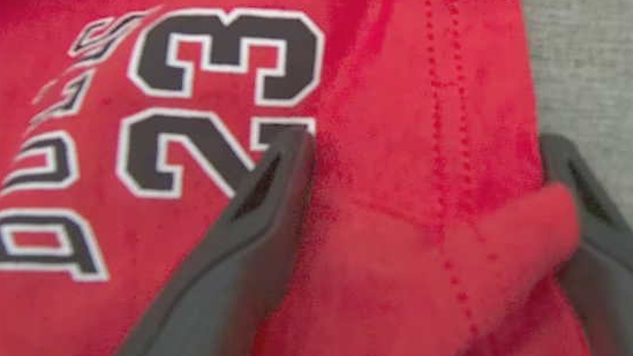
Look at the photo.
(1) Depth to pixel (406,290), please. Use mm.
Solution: Its depth is about 87 millimeters.
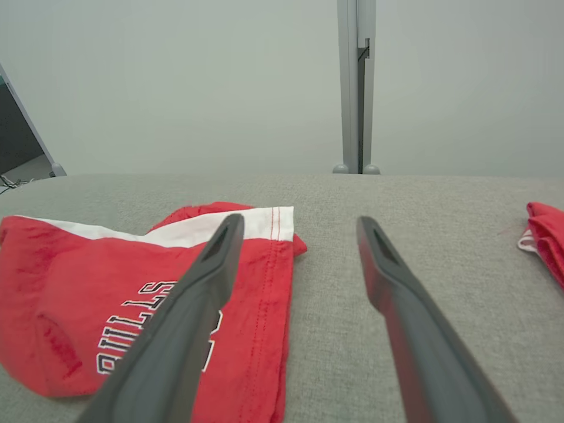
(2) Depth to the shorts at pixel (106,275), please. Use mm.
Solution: Its depth is about 194 millimeters.
